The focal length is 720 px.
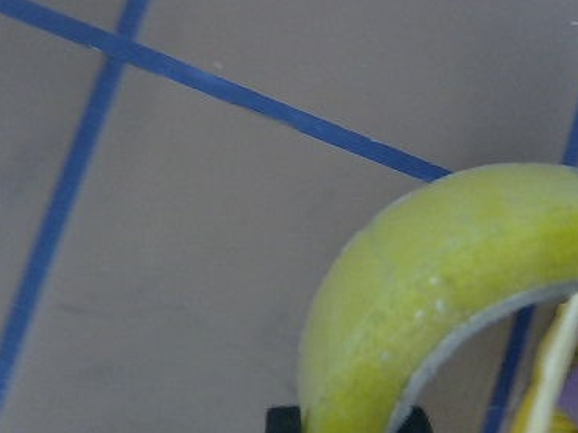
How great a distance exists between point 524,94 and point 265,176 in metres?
0.143

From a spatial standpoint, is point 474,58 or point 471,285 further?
point 474,58

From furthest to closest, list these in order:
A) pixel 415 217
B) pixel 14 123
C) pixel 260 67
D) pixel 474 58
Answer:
pixel 474 58
pixel 260 67
pixel 14 123
pixel 415 217

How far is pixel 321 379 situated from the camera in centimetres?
14.3

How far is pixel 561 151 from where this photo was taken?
377 mm

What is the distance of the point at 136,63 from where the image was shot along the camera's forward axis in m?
0.327

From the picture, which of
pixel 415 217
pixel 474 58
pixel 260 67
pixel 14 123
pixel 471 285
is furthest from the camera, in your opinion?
pixel 474 58

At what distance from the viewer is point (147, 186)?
1.082ft

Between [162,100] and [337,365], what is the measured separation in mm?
220

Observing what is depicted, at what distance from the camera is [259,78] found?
341 millimetres

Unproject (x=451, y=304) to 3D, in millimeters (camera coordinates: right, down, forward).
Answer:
(29, 16, 132)

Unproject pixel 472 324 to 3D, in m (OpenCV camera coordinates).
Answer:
(0.034, 0.020, 0.134)

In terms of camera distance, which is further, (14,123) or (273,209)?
(273,209)

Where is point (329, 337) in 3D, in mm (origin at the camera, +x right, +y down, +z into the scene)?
(9, 26, 154)

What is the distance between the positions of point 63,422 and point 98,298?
5.7cm

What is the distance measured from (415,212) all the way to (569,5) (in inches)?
10.46

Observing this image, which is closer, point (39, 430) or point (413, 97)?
point (39, 430)

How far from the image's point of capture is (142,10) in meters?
0.328

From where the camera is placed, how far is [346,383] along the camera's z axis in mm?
136

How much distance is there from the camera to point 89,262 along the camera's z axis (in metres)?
0.325

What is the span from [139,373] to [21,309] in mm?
59

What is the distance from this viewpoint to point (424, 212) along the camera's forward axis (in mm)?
163

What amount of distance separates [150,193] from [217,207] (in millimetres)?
31
